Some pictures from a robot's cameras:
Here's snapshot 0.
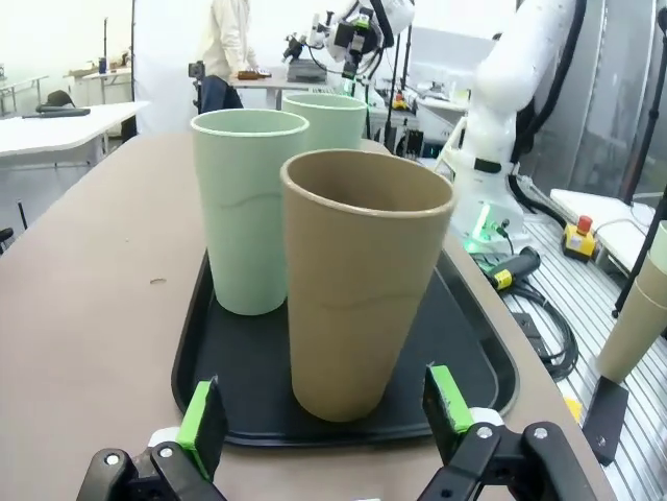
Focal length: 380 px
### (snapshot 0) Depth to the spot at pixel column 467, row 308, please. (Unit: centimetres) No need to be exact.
35 centimeters.

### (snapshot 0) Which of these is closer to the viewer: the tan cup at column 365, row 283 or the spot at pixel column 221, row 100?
The tan cup at column 365, row 283.

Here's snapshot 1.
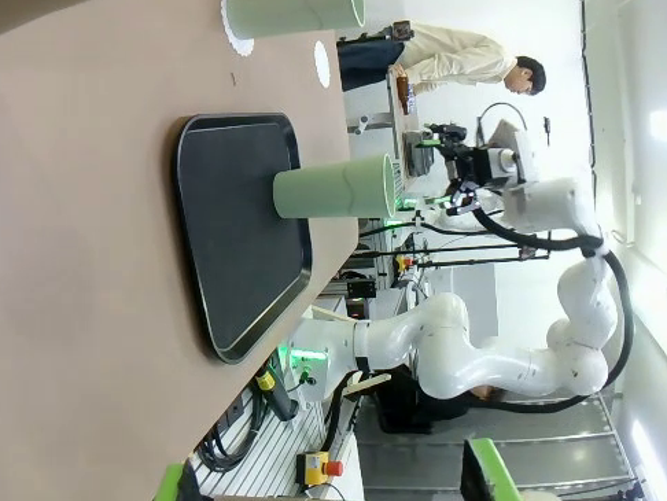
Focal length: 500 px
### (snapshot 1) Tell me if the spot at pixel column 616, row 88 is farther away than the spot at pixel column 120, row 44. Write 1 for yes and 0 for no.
1

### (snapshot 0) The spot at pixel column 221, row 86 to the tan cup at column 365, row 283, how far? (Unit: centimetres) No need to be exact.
230 centimeters.

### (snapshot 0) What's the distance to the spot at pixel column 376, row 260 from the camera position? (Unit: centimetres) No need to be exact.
16 centimeters.

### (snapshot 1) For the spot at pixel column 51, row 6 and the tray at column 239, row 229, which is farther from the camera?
The tray at column 239, row 229.

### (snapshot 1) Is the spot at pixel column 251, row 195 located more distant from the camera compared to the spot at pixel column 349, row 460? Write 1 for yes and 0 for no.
0

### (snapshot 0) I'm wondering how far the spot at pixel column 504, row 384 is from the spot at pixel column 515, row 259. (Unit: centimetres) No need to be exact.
45 centimeters.

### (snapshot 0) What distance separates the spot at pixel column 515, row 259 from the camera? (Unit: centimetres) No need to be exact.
66 centimeters.

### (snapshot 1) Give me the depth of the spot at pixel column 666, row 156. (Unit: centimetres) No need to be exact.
278 centimeters.

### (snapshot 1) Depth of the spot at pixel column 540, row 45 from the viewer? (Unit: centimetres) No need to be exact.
311 centimeters.

